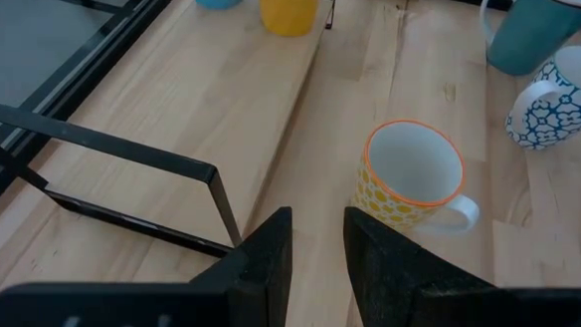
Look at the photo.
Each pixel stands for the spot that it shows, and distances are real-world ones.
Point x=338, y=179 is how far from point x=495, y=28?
43.8 cm

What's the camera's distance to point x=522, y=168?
40.0 cm

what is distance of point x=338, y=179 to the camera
38.0 cm

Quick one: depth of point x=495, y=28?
56.2 cm

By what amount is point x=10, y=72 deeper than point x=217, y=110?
126.7 cm

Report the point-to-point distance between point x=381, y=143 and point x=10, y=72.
206.2 cm

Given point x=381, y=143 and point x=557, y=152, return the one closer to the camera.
point x=381, y=143

